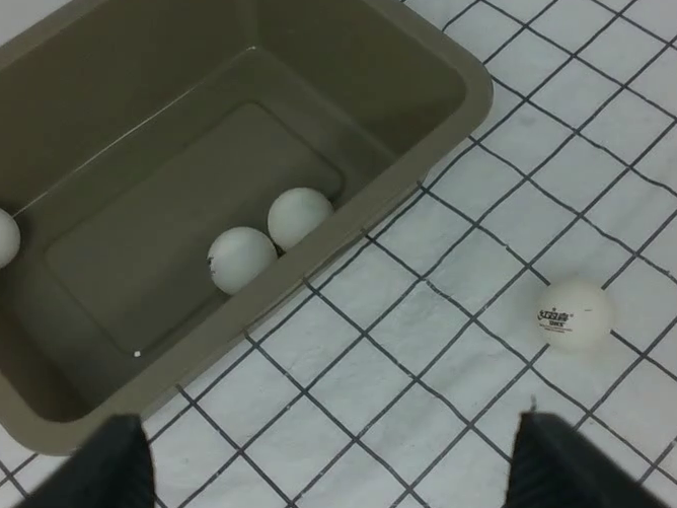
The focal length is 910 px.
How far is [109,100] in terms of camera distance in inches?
22.67

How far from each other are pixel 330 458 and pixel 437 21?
0.320 metres

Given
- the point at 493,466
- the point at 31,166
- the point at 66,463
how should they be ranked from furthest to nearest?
the point at 31,166, the point at 493,466, the point at 66,463

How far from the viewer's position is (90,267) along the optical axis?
551 millimetres

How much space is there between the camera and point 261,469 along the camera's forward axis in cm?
48.4

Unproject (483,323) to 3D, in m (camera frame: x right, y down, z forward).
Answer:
(0.082, 0.039, 0.518)

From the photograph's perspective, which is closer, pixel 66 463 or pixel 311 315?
pixel 66 463

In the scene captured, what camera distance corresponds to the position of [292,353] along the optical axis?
51.7cm

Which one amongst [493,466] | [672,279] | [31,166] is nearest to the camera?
[493,466]

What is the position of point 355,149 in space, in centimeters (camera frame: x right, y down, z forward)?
(1.1, -6.7, 58.8)

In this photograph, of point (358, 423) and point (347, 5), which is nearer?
point (358, 423)

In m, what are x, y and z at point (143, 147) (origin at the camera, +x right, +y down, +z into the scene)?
(-0.128, -0.070, 0.597)

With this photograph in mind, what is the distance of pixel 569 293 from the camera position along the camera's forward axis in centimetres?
48.6

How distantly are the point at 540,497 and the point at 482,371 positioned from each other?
0.406 m

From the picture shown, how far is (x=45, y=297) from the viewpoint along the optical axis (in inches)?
21.34

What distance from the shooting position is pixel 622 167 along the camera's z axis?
1.863 feet

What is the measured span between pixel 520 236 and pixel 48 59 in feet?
0.967

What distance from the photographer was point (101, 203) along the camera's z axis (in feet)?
1.888

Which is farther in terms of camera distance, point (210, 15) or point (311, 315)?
point (210, 15)

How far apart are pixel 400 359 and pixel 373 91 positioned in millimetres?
170

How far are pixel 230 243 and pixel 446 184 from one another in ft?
0.470

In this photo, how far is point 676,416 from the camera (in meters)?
0.486

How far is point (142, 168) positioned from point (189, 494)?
0.217m
